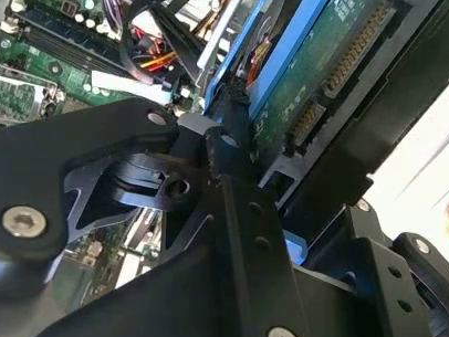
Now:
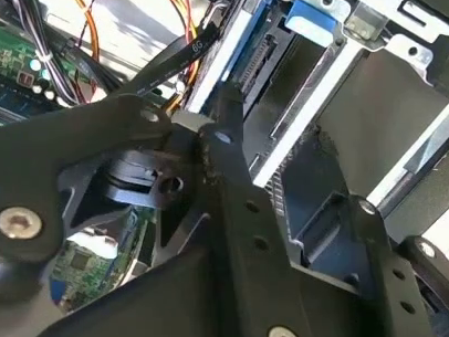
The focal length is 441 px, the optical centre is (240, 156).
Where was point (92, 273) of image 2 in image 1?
hidden
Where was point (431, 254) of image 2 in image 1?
on the gripper
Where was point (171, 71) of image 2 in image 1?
out of view
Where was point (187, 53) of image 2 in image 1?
out of view
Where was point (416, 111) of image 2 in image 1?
hidden
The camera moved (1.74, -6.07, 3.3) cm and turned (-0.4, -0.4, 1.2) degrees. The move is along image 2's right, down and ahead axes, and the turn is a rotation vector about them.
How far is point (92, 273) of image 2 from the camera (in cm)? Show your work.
In image 1: hidden, so can't triangulate
Estimated depth ≈ 41.8 cm
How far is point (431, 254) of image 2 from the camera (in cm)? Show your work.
In image 1: it moves with the camera, so can't triangulate
Estimated depth ≈ 11.4 cm
